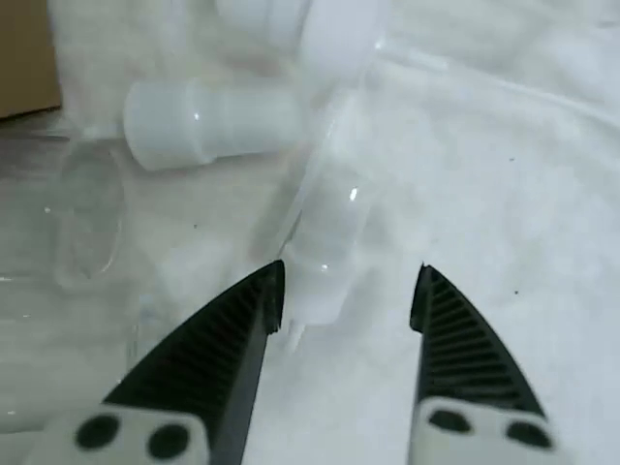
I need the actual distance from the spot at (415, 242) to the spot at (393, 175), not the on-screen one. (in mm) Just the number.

24

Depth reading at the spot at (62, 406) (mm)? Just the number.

174

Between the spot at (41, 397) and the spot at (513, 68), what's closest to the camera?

spot at (513, 68)

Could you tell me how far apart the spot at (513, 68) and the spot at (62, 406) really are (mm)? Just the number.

203

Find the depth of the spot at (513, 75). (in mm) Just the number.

128

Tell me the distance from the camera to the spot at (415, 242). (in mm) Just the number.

146

